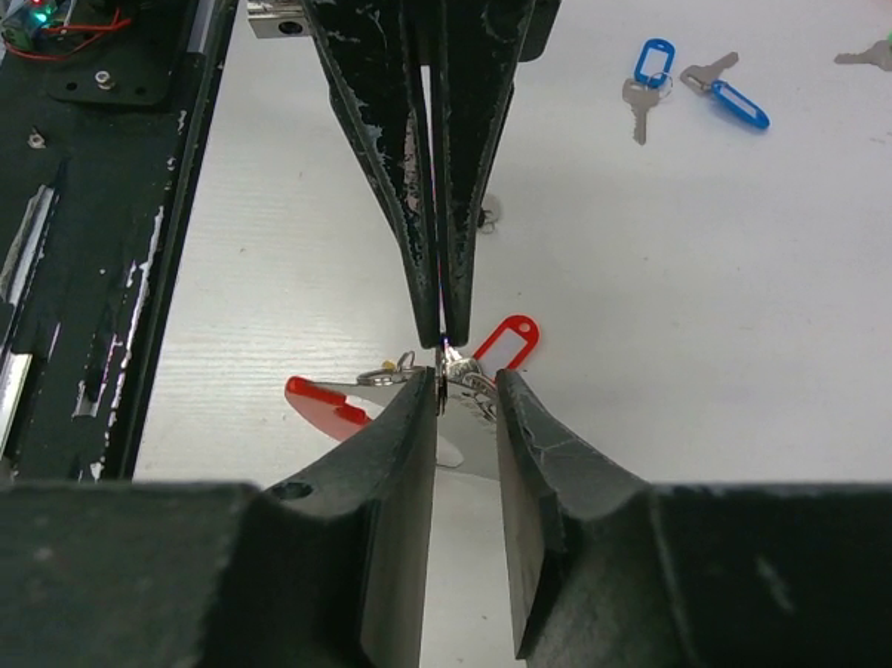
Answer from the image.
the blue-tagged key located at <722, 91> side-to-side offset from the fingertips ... right 7 inches
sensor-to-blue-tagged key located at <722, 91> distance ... 15 inches
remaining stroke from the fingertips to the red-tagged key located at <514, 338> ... 4 inches
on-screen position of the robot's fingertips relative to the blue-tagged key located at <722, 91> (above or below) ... below
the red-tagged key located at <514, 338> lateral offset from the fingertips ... right 1 inch
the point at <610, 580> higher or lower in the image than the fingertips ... lower
